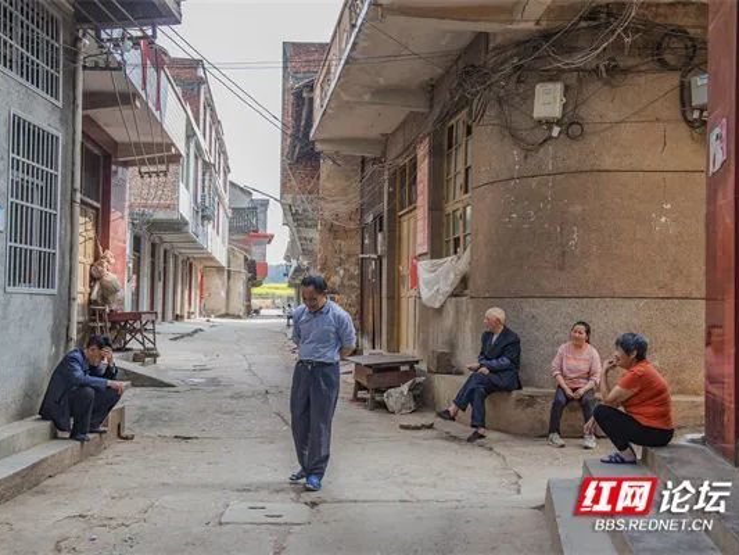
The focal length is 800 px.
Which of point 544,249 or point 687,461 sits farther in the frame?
point 544,249

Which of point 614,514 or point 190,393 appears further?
point 190,393

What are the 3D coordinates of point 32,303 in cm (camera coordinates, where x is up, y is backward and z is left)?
(-22, -697, 295)

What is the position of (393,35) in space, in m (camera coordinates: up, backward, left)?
(2.87, -9.51, -0.28)

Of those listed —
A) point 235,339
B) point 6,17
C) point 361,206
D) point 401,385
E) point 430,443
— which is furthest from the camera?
point 235,339

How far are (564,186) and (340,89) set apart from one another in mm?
4653

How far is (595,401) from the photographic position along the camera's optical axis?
790cm

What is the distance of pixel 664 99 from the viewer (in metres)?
8.16

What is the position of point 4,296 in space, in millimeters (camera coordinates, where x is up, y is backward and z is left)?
(-151, -6414, 2934)

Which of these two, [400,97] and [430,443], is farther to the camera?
[400,97]

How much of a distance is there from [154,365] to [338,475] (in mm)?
9066

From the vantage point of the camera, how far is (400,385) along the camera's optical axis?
34.4ft

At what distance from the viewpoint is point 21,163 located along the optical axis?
22.2 ft

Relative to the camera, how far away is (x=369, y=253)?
16.9 meters

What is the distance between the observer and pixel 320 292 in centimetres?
625

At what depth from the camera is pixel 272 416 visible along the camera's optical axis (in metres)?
9.79

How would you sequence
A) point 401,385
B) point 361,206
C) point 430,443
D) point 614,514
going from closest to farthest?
point 614,514
point 430,443
point 401,385
point 361,206

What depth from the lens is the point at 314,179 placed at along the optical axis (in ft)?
74.8

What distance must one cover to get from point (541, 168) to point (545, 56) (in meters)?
1.18

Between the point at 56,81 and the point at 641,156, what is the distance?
5750mm

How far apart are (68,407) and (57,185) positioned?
2.10m

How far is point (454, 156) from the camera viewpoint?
1092 centimetres

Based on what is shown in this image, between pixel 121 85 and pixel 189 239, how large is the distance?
54.0 feet
